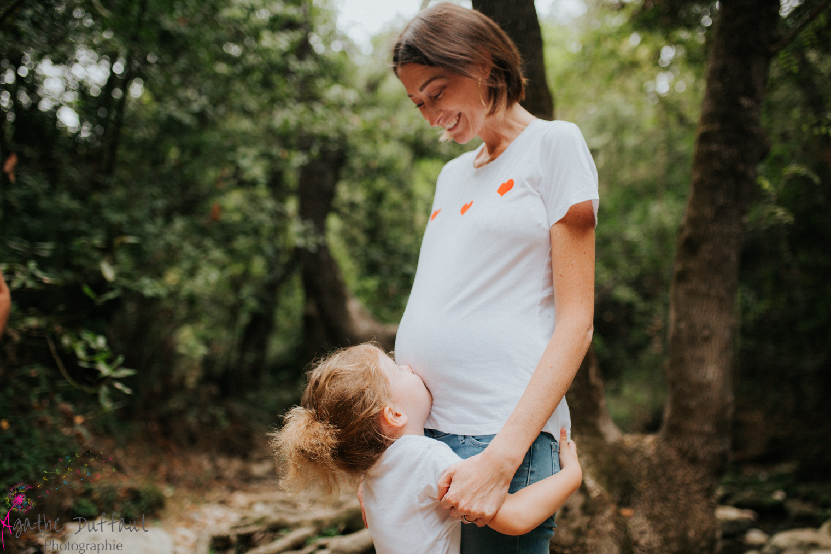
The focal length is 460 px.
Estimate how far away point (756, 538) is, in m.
3.613
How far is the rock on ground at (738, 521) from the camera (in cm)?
387.1
